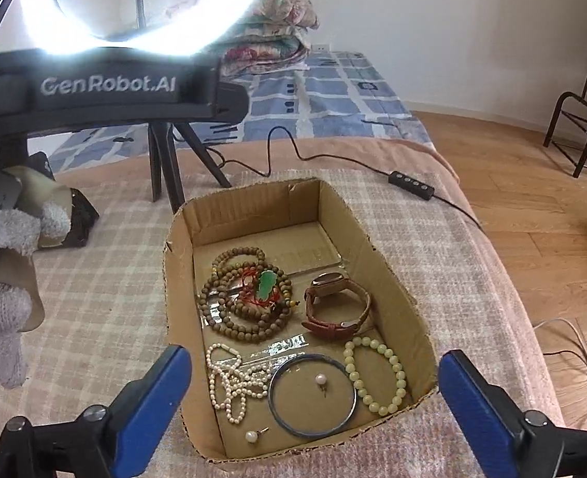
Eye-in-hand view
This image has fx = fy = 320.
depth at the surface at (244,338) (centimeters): 26.9
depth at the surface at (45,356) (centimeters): 25.7
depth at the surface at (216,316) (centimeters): 29.0
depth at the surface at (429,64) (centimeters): 136.3
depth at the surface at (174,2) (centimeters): 23.2
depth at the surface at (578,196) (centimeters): 99.1
